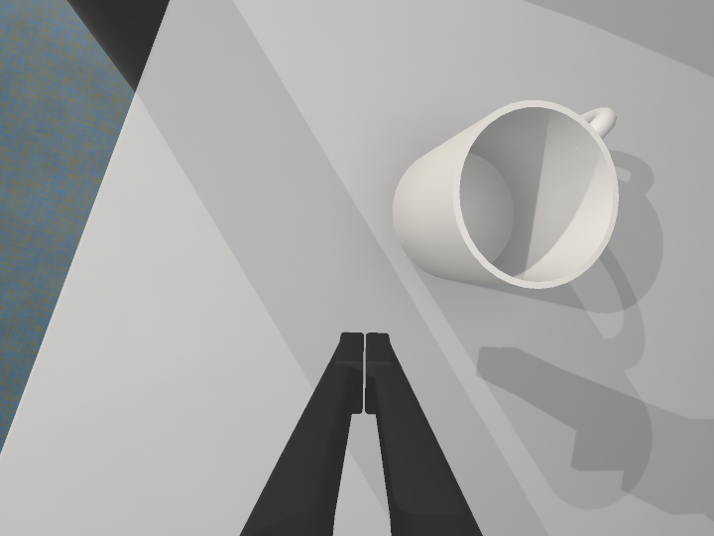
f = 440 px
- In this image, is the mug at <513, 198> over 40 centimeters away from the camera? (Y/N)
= N.
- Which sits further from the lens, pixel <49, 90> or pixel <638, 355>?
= pixel <49, 90>
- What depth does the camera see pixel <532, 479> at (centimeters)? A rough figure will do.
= 28
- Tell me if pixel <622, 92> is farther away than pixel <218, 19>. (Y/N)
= Y.
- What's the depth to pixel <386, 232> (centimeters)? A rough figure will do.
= 26
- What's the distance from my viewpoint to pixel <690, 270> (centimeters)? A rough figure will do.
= 31
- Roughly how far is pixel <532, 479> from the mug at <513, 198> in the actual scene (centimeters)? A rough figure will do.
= 18
